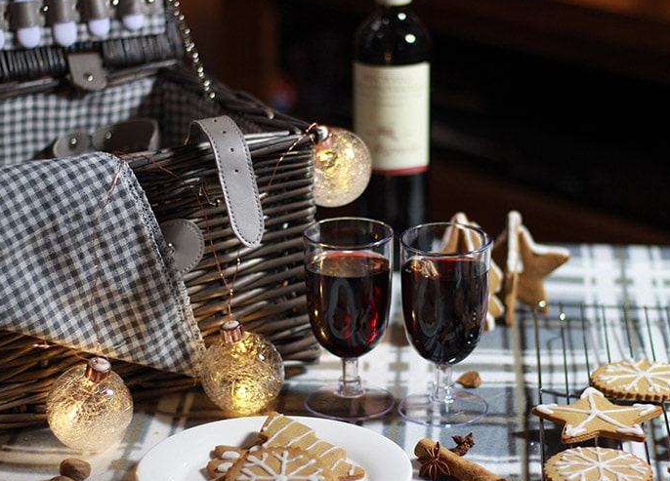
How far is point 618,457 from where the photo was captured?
2.84ft

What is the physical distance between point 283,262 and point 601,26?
1.31 meters

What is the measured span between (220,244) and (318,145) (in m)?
0.16

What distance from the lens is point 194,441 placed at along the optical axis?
0.92 m

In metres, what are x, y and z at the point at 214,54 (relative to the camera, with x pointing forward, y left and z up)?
(3.62, 0.44, 0.68)

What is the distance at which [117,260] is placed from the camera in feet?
3.16

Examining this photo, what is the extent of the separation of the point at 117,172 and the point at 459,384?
42cm

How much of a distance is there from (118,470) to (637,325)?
64cm

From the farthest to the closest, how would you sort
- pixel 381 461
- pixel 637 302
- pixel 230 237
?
pixel 637 302 → pixel 230 237 → pixel 381 461

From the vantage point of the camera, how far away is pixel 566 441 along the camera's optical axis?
0.90 metres

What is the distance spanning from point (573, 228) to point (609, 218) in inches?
3.9

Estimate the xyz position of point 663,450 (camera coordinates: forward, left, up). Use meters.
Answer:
(0.91, -0.31, -0.20)

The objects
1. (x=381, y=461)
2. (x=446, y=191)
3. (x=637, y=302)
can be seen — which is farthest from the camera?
(x=446, y=191)

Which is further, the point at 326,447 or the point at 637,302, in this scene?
the point at 637,302

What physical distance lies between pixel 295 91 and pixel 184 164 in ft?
6.58

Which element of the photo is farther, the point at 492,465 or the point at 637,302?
the point at 637,302

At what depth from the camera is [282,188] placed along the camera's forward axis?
107 cm

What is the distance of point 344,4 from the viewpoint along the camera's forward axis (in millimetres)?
2704

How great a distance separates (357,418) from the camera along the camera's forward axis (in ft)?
3.25

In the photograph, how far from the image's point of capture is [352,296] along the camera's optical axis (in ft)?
3.16

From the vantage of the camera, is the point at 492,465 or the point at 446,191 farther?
the point at 446,191

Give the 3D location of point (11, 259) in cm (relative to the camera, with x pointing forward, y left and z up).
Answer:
(91, 30, -2)

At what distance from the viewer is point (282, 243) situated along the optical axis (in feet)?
3.55
